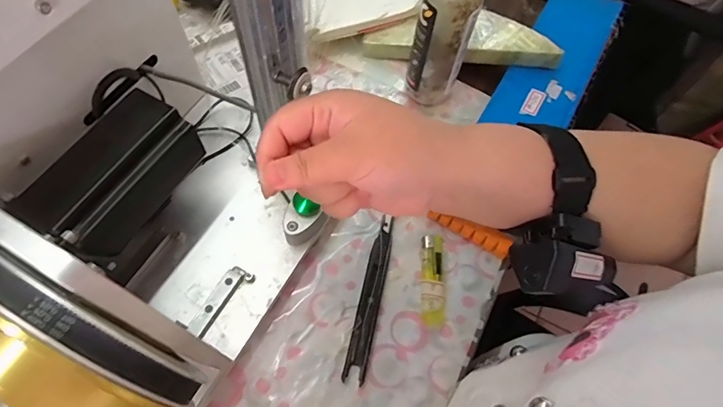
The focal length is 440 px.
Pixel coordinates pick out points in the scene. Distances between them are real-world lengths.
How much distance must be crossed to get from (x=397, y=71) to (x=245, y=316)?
308mm

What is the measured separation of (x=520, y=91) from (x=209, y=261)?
0.35 metres

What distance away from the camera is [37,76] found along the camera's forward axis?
29.7 cm

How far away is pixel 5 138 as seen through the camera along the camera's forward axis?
285mm

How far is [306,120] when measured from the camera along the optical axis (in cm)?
24.4

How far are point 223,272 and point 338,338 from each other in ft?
0.36

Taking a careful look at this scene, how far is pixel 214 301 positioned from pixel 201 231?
66mm

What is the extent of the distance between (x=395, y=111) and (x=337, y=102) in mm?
33

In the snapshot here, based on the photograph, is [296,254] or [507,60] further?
[507,60]

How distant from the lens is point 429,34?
1.284 ft

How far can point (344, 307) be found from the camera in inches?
14.78

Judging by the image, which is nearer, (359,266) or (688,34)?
(359,266)

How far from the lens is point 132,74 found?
0.33 m

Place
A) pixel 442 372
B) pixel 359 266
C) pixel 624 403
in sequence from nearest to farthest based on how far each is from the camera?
pixel 624 403
pixel 442 372
pixel 359 266

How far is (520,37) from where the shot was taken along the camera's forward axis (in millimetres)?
470

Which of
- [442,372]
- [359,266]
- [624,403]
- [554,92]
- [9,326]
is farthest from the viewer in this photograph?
[554,92]

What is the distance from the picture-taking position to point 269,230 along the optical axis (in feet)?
1.24

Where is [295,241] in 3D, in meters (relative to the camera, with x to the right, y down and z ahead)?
(-0.057, 0.033, 0.377)

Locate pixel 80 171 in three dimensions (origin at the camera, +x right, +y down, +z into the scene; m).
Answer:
(-0.209, -0.024, 0.327)

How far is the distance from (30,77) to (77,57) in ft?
0.12

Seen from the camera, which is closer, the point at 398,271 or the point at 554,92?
the point at 398,271

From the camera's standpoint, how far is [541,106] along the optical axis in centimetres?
45.6

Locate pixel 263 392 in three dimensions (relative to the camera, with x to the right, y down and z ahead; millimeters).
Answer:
(-75, 144, 336)
